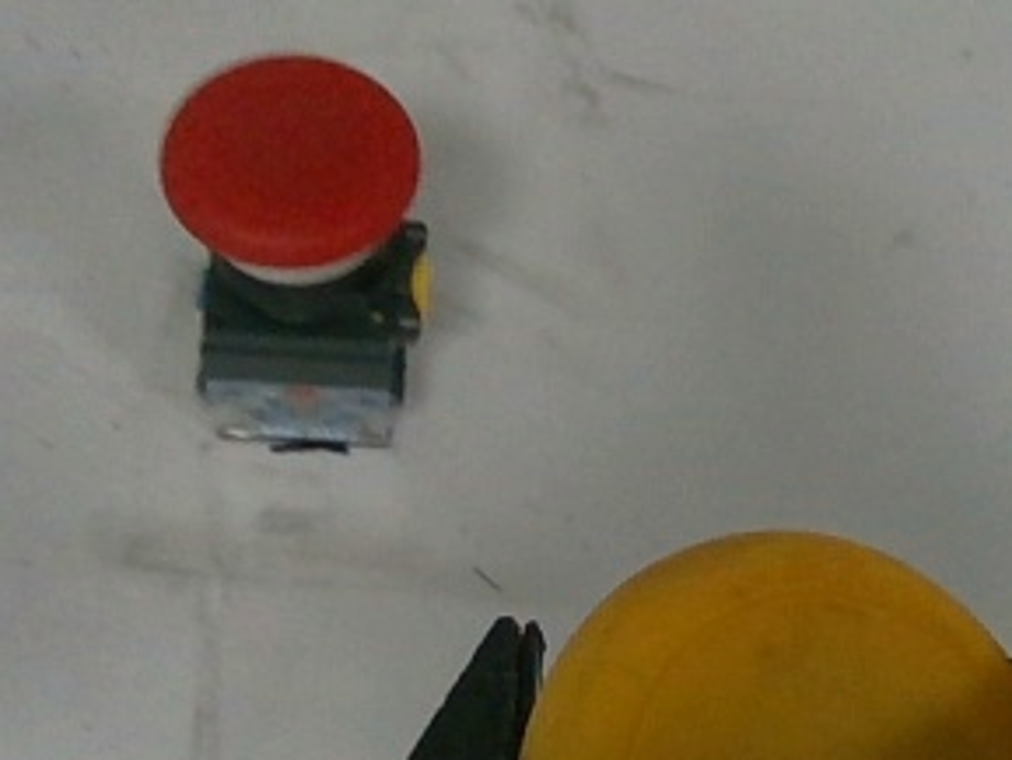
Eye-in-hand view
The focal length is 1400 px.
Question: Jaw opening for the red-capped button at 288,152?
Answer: 0.038 m

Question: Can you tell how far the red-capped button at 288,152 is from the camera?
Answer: 0.207 m

